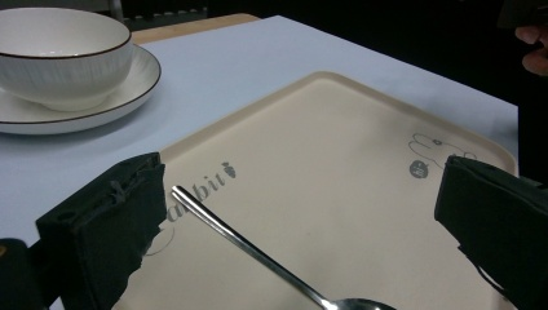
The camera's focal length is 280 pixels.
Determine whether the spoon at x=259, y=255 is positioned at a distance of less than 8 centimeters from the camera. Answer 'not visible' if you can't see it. Nope.
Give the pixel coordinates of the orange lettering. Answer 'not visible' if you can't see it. not visible
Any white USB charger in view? Nope.
